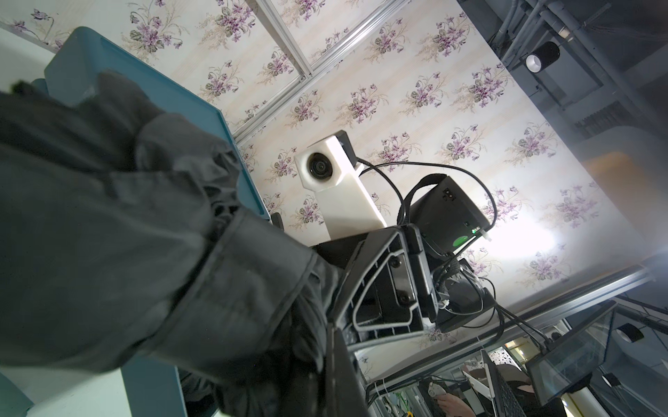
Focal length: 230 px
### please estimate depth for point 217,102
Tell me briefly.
Depth: 82.0 centimeters.

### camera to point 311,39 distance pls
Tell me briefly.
Depth: 81.2 centimeters.

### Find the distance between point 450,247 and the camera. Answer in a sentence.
Its depth is about 21.9 centimeters.

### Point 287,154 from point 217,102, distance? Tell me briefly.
Approximately 29.9 centimeters.

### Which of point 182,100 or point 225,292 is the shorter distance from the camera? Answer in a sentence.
Point 225,292 is closest.

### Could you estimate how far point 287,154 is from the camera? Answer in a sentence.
The depth is 96.6 centimeters.

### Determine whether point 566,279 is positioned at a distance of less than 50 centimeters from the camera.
Nope

